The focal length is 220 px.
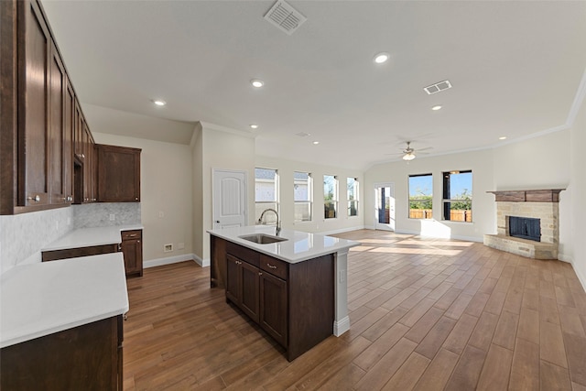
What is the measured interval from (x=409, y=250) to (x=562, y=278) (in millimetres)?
2518

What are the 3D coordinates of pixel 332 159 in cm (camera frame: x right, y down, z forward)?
(142, -127, 787)

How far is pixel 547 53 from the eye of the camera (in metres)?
2.28

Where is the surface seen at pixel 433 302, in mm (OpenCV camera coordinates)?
(1849, 1409, 2910)

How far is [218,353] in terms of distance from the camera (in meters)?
2.01

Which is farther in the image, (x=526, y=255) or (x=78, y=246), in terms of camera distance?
(x=526, y=255)

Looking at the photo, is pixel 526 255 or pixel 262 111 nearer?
pixel 262 111

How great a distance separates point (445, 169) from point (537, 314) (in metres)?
5.52

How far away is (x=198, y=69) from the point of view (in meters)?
2.55

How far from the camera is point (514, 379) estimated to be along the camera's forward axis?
67.4 inches

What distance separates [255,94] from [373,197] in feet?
24.2

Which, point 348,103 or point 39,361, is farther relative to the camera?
point 348,103

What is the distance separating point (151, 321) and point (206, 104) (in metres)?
3.05

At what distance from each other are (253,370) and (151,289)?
2.41 meters

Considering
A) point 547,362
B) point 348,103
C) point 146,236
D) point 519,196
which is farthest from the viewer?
point 519,196

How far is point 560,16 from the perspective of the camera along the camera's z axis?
1815 mm

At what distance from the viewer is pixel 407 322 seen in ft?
8.07

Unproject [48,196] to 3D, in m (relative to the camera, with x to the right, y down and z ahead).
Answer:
(-1.29, 0.00, 1.17)

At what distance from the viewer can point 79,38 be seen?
2.04m

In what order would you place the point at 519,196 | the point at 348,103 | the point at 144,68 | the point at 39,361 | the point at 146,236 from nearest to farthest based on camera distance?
the point at 39,361, the point at 144,68, the point at 348,103, the point at 146,236, the point at 519,196

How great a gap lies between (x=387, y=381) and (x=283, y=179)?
563 cm

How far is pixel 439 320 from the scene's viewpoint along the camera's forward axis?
2.50m

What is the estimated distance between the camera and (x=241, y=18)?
1839mm
